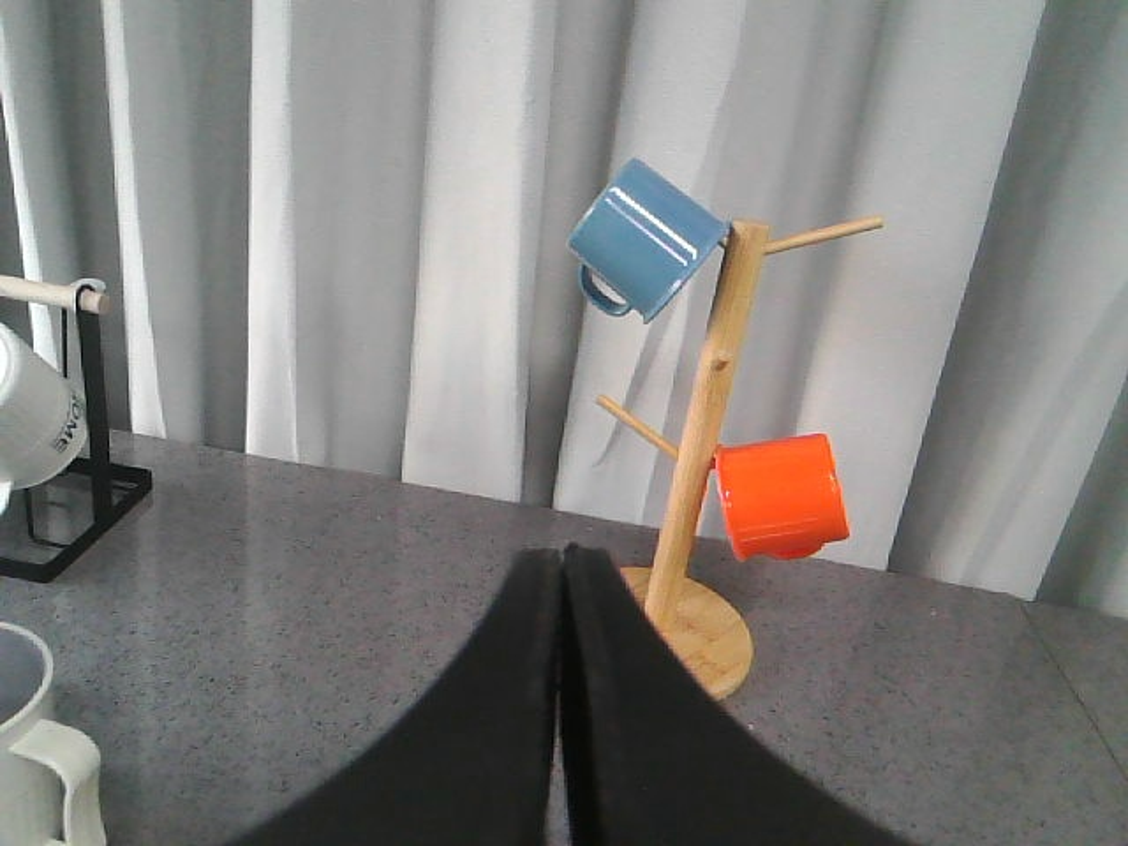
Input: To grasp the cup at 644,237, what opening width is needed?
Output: 2.6 inches
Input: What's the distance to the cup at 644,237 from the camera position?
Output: 18.5 inches
